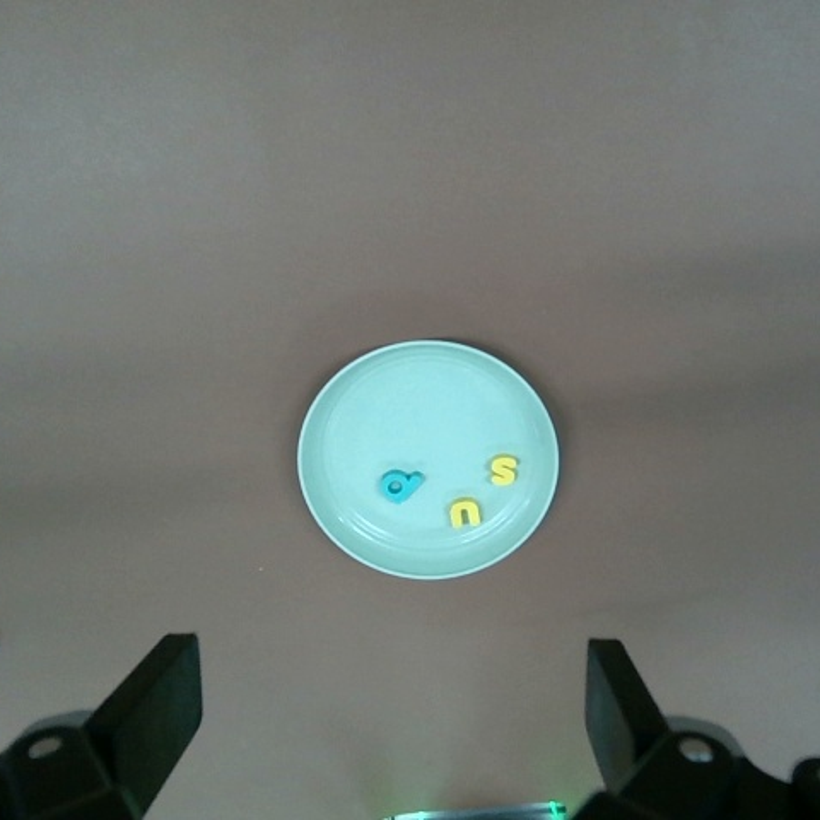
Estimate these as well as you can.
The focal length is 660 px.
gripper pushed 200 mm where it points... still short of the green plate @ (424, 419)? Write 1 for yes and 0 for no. 1
